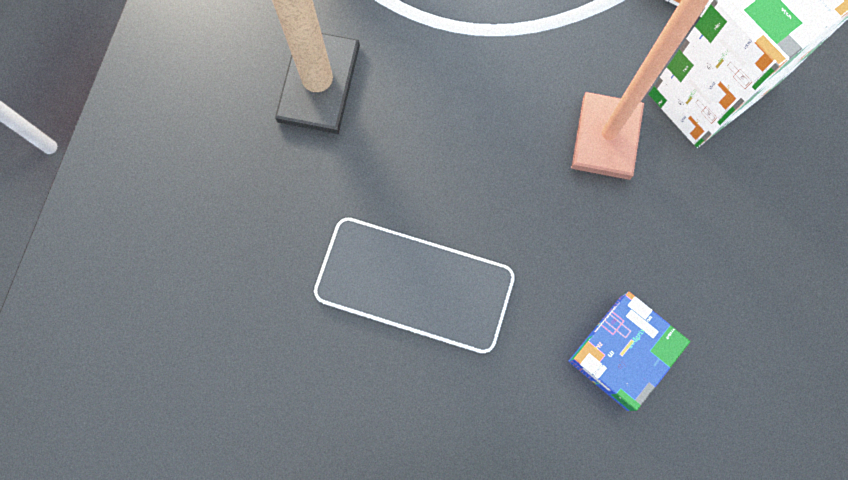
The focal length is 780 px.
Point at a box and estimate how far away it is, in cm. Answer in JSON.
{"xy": [629, 352], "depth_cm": 62.1}
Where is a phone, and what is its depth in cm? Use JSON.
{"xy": [415, 285], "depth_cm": 65.4}
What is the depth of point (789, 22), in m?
0.54
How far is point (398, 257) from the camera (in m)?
0.66
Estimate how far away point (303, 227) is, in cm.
67.4
